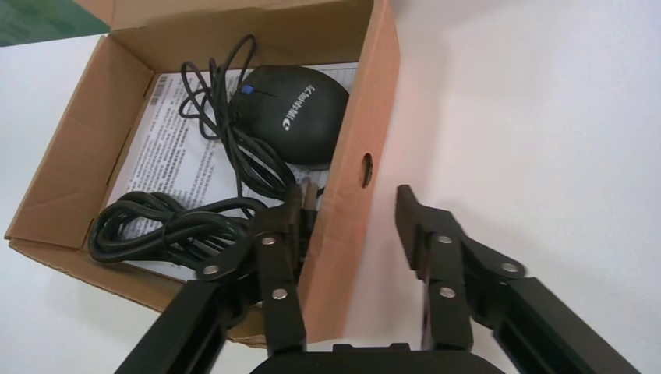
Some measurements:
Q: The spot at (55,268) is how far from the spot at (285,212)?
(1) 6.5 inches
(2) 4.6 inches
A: 1
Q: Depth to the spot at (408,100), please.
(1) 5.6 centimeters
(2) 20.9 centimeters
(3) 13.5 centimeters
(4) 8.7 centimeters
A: 2
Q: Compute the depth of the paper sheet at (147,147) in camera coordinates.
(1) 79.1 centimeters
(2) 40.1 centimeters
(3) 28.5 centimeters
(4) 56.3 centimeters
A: 3
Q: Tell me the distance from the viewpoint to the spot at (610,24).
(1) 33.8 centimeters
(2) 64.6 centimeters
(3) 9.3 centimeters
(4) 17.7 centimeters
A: 4
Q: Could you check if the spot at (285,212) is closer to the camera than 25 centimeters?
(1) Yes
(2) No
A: 1
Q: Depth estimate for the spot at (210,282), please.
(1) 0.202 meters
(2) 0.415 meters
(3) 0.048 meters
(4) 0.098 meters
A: 4
